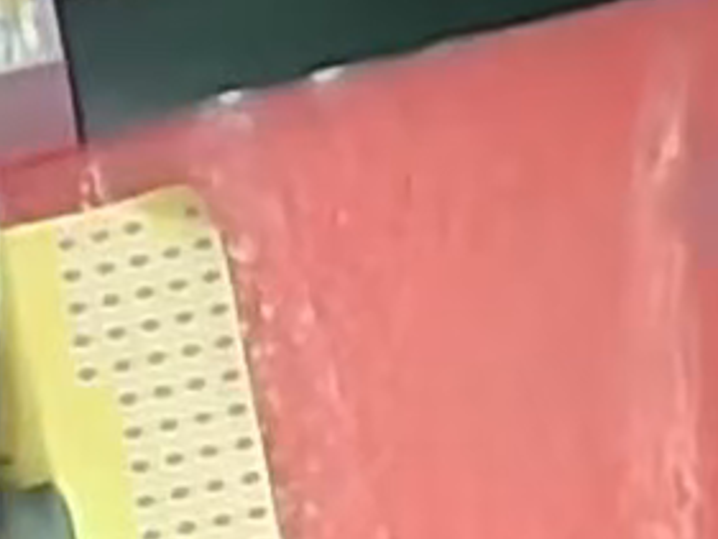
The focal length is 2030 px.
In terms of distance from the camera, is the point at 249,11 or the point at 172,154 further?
the point at 249,11

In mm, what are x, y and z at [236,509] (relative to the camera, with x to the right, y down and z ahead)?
(-24, 46, 388)

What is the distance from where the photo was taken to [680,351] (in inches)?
16.16

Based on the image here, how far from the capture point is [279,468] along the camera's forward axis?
15.69 inches

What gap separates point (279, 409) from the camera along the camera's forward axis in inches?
15.86

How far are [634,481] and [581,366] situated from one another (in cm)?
2.8

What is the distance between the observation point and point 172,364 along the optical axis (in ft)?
1.310

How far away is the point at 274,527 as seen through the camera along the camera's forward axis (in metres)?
0.387

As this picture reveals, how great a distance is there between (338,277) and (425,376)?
28mm

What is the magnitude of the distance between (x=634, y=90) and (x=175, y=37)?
105 millimetres

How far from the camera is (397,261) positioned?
0.419m

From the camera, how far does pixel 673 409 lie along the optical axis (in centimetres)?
40.5

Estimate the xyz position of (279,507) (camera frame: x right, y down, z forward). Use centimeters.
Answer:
(-1.5, 4.6, 39.6)

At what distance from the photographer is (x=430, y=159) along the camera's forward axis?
43.1cm

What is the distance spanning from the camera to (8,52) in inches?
17.00

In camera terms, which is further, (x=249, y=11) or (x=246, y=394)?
(x=249, y=11)

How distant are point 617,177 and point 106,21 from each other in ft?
0.394

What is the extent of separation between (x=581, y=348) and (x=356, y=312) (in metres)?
0.046

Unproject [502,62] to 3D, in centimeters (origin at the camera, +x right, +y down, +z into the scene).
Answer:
(3.1, -4.4, 44.0)

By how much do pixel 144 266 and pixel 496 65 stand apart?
0.091 metres
